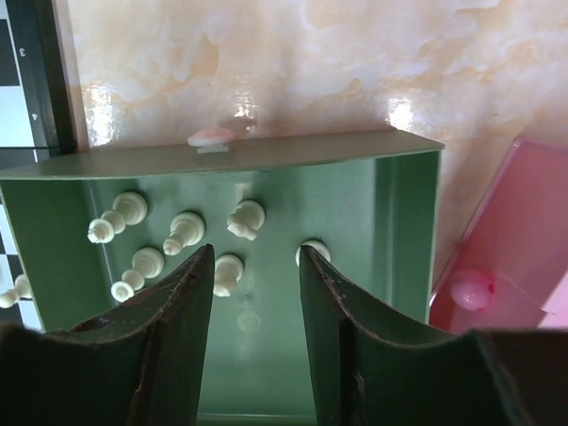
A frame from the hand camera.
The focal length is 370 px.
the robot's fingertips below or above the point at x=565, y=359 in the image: Above.
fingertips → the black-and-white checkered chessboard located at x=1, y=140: 0.159 m.
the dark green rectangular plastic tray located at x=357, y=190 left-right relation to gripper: Right.
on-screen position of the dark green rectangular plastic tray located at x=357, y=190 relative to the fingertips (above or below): Above.
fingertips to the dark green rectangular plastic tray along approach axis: 0.055 m.
